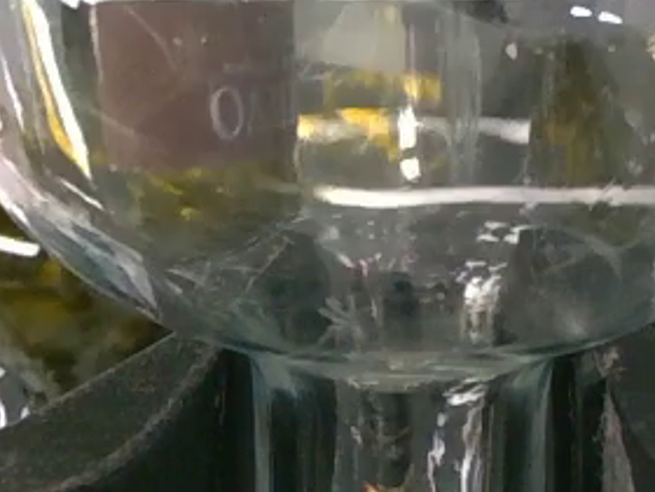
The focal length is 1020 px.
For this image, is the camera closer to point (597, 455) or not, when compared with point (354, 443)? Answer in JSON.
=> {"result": true}
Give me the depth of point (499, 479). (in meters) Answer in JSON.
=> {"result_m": 0.102}
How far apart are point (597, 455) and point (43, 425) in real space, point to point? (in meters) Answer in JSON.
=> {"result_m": 0.046}
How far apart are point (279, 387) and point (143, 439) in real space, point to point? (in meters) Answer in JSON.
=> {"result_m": 0.024}
